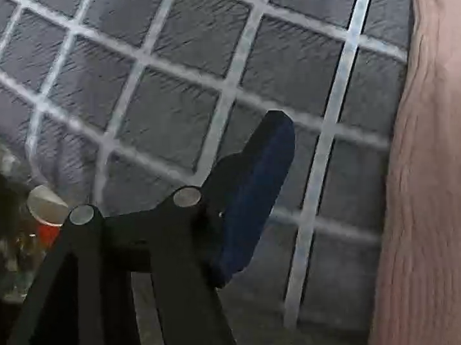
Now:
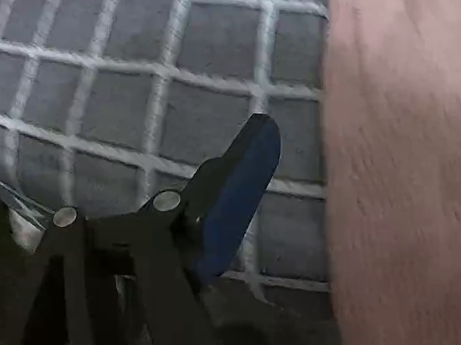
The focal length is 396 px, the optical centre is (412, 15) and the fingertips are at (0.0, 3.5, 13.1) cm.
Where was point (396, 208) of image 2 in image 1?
[442, 266]
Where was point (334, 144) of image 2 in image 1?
[397, 199]
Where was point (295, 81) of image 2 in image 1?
[367, 129]
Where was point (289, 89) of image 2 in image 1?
[359, 135]
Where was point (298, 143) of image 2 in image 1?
[359, 189]
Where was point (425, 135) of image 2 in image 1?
out of view
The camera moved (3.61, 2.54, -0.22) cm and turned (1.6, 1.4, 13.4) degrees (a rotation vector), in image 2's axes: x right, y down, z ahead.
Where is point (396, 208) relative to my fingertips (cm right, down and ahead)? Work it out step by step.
In image 1: (442, 266)
Lens distortion: too large to triangulate
Depth ~ 12.5 cm
Right of the camera ~ -0.6 cm
Down from the camera ~ 6.7 cm
From the fingertips = (right, down, depth) - fingertips = (-0.6, 6.7, 12.5) - (0.0, 3.5, 13.1) = (-0.6, 3.2, -0.6) cm
Between the fingers? no
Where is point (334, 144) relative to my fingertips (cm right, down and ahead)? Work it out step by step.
In image 1: (397, 199)
Lens distortion: noticeable, but triangulation still works here
Without the rotation = (397, 199) rotated by (-1.6, -1.4, -13.4) degrees = (432, 212)
Parallax in x = 432 - 334 = 98 px
Pixels from centre = 432 - 412 = 20 px
Depth = (focal length * move right - pixels from centre * move ahead) / parallax = (396 * 3.61 - 20 * (-0.22)) / 98 = (1429.56 - (-4.4)) / 98 = 1433.96 / 98 = 14.6 cm
Right of the camera ~ -3.0 cm
Down from the camera ~ 5.0 cm
From the fingertips = (right, down, depth) - fingertips = (-3.0, 5.0, 14.6) - (0.0, 3.5, 13.1) = (-3.0, 1.5, 1.5) cm
Between the fingers? no
